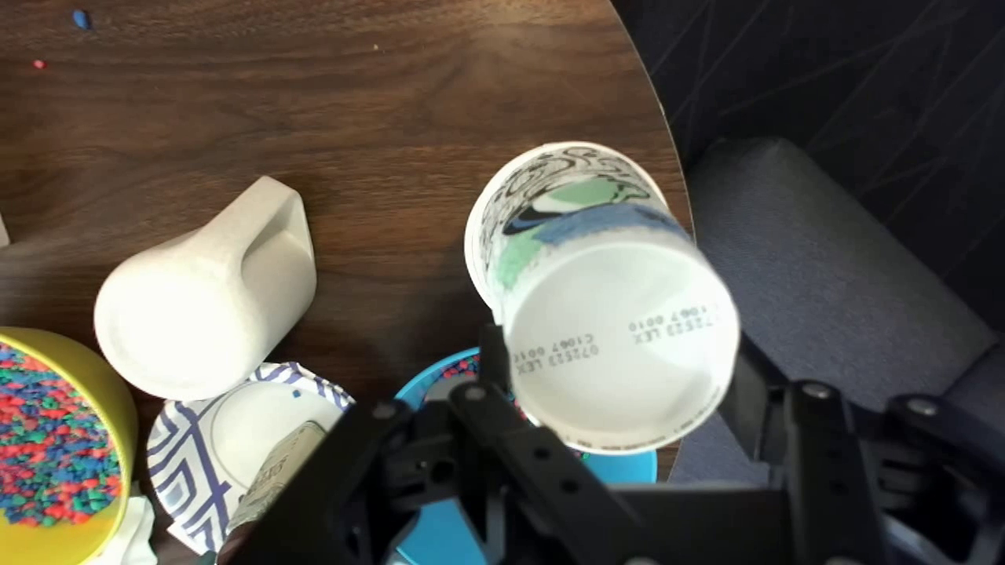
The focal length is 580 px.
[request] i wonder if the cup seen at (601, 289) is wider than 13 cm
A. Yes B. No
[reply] B
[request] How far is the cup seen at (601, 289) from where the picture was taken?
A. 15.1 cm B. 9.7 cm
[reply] A
